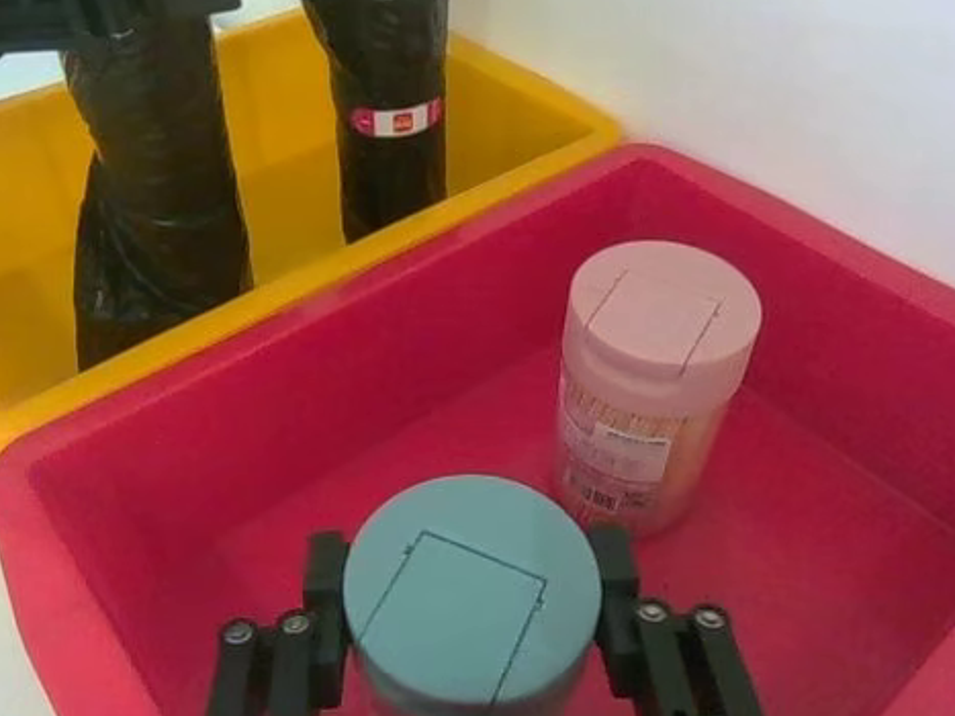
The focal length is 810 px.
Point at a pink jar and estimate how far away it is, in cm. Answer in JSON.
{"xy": [663, 322], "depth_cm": 20.0}
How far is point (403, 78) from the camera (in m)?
0.27
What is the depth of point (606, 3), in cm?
28.2
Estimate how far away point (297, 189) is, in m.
0.39
